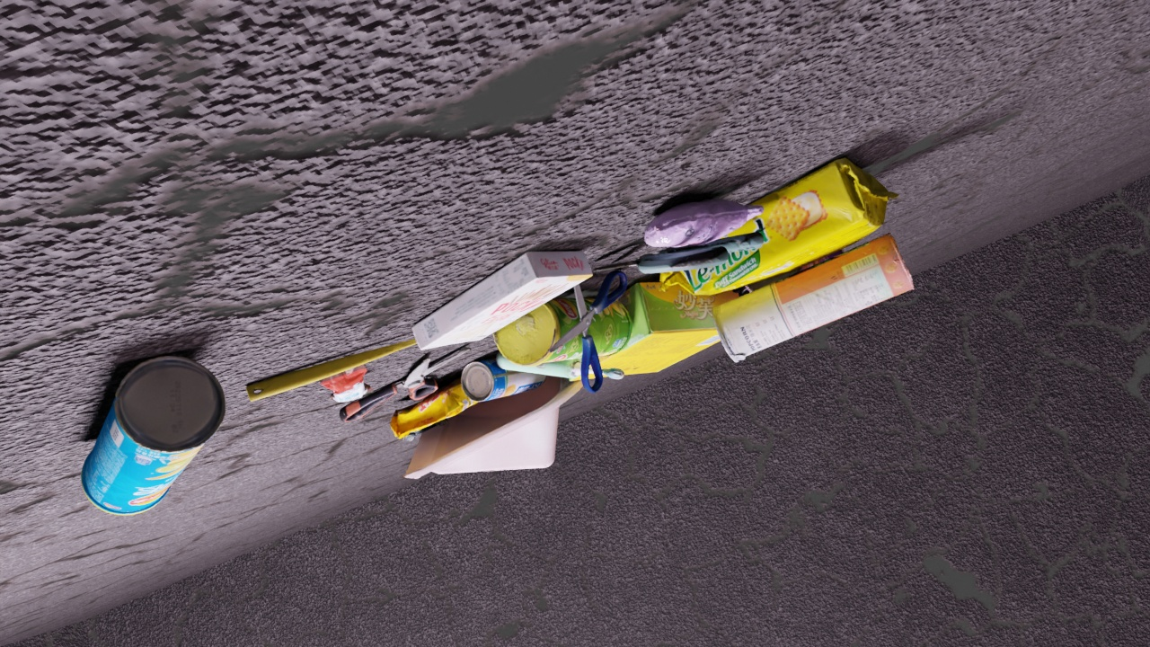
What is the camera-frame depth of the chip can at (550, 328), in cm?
90.4
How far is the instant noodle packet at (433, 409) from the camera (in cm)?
113.3
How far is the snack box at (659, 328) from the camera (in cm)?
109.0
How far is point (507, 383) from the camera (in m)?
1.09
